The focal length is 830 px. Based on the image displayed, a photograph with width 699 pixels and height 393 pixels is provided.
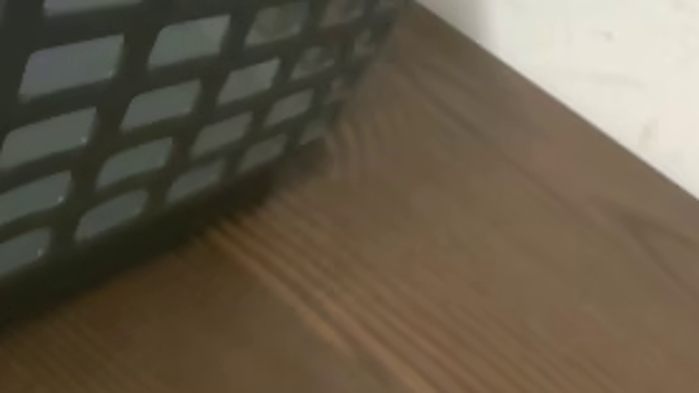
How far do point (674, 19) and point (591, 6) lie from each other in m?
0.060

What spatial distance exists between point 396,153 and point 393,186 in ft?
0.106

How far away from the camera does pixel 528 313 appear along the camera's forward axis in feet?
1.293

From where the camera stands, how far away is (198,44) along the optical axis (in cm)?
23.9

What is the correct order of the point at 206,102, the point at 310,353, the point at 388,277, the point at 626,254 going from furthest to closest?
the point at 626,254 > the point at 388,277 > the point at 310,353 > the point at 206,102

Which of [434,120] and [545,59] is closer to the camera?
[434,120]

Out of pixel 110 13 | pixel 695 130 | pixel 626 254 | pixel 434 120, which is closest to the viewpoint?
pixel 110 13

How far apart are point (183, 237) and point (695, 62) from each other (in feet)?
1.269

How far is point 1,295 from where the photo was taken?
0.261 metres

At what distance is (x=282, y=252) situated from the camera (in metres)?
0.364

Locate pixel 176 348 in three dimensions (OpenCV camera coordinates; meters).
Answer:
(-0.060, 0.055, 0.304)

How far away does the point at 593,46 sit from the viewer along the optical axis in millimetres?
589

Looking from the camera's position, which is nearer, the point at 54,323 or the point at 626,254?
the point at 54,323

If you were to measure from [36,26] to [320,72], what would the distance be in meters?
0.138

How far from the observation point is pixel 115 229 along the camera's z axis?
28.2 cm

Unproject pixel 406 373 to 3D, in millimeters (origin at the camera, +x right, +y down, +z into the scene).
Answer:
(24, 73, 334)

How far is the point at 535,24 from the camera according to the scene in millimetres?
606

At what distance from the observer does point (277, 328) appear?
329mm

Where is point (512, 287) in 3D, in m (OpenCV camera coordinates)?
(0.082, 0.046, 0.407)

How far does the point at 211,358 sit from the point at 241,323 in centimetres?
2.3

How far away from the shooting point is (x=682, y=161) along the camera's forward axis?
0.579 m

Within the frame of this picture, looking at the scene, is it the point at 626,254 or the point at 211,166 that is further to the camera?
the point at 626,254

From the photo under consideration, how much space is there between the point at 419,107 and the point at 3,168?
332 millimetres
